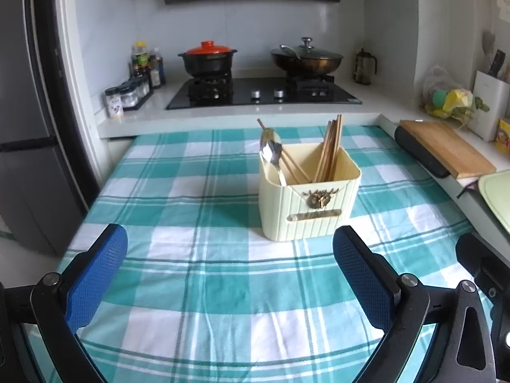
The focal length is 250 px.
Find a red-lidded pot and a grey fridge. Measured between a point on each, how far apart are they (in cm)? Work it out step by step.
Red-lidded pot: at (209, 58), depth ≈ 91.7 cm
Grey fridge: at (43, 131), depth ≈ 74.5 cm
Offset across the image ≈ 69.6 cm
Depth offset = 91.7 - 74.5 = 17.2 cm
Straight-line distance = √(offset across the image² + depth offset²) = √(69.6² + 17.2²) = 71.7 cm
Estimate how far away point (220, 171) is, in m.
0.614
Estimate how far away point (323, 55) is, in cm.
87.6
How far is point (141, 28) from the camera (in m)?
1.139
